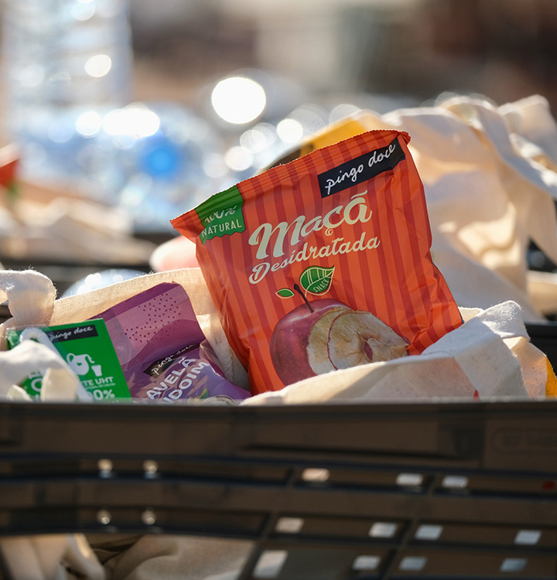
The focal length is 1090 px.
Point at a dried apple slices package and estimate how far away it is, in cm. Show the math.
Pixel: (322, 262)
Opposite edges: (216, 301), (427, 223)
Apparent size = sqrt((427 - 216)**2 + (301 - 223)**2) = 225 px
Actual size ~ 13.9 cm
Distance from the camera = focal length * actual size / apparent size = 1090 * 13.9 / 225 = 67.3 cm
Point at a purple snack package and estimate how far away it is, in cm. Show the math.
Pixel: (165, 347)
Opposite edges: (123, 301), (231, 398)
Apparent size = sqrt((231 - 123)**2 + (398 - 301)**2) = 145 px
Actual size ~ 9.1 cm
Distance from the camera = focal length * actual size / apparent size = 1090 * 9.1 / 145 = 68.4 cm
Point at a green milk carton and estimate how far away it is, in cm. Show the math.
Pixel: (82, 359)
Opposite edges: (9, 329), (125, 380)
Apparent size = sqrt((125 - 9)**2 + (380 - 329)**2) = 127 px
Actual size ~ 7.4 cm
Distance from the camera = focal length * actual size / apparent size = 1090 * 7.4 / 127 = 63.5 cm
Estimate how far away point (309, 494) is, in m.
0.515
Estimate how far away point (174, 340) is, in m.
0.693
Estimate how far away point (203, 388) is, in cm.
65.2
